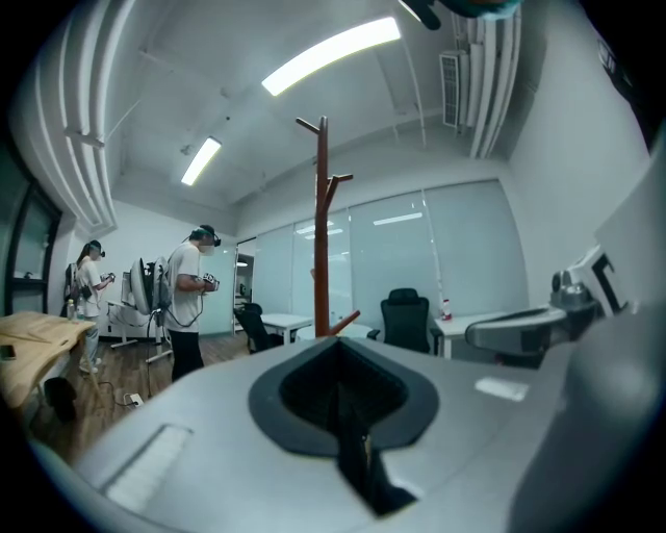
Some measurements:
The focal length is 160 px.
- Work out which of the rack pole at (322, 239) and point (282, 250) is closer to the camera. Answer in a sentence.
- That's the rack pole at (322, 239).
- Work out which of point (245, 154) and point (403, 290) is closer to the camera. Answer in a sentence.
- That's point (403, 290).
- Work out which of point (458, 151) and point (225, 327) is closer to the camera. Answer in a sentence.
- That's point (458, 151).
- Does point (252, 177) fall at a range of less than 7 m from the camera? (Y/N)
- Y.
